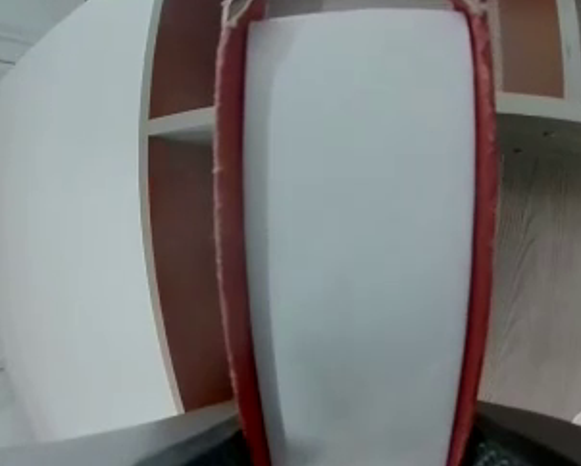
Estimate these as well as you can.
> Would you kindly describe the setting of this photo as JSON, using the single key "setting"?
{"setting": "indoors, by a piece of furniture with open compartments"}
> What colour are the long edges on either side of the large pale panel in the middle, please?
Dark red
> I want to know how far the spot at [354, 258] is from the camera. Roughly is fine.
Estimated at 6 centimeters.
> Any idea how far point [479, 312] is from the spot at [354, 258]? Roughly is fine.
It's about 3 centimeters.
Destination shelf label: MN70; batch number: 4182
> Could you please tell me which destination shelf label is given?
The destination shelf label is MN70.
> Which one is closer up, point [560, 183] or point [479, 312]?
That would be point [479, 312].
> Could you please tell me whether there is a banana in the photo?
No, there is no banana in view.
